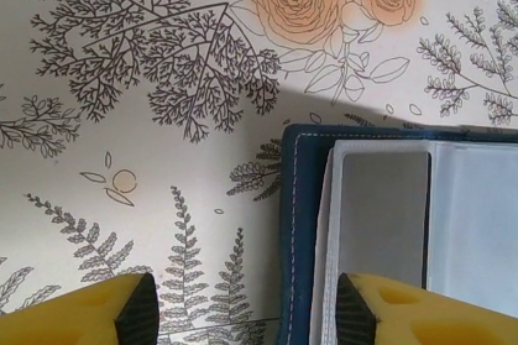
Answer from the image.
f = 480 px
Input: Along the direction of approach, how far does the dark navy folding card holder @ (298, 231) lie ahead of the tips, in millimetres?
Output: 52 millimetres along the approach axis.
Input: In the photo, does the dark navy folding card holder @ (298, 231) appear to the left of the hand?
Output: No.
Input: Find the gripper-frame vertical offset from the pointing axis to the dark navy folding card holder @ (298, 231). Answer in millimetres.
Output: Move 27 millimetres down.
